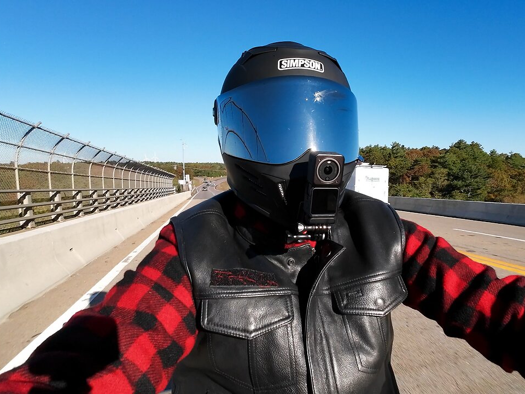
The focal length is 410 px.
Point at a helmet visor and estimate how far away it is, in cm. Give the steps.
Pixel: (288, 119)
Edge pixels: (218, 120), (355, 117)
Size in pixels = sqrt((355 - 218)^2 + (120 - 117)^2) = 137 px
Real size: about 24.7 cm
Depth = focal length * real size / size in pixels = 410 * 24.7 / 137 = 73.9 cm
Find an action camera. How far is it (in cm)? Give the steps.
Pixel: (322, 187)
Edge pixels: (316, 224), (328, 152)
Size in pixels = sqrt((328 - 316)^2 + (224 - 152)^2) = 73 px
Real size: about 10.9 cm
Depth = focal length * real size / size in pixels = 410 * 10.9 / 73 = 61.2 cm
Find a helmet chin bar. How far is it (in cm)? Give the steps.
Pixel: (293, 191)
Edge pixels: (228, 179), (342, 197)
Size in pixels = sqrt((342 - 228)^2 + (197 - 179)^2) = 115 px
Real size: about 18.7 cm
Depth = focal length * real size / size in pixels = 410 * 18.7 / 115 = 66.7 cm
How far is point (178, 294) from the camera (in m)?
0.595
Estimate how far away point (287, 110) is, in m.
0.724
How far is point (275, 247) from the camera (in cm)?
68.7
